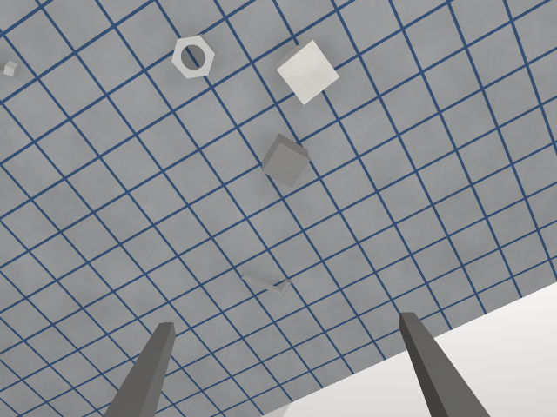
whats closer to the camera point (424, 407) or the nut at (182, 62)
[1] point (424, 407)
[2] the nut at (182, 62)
2
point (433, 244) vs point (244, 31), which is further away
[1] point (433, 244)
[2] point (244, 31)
1
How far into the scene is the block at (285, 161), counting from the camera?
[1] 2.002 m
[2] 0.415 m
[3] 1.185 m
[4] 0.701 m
2
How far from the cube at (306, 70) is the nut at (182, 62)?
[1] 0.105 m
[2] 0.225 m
1
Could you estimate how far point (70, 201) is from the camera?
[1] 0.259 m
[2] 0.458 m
2
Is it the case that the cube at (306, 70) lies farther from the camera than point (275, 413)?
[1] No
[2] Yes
1
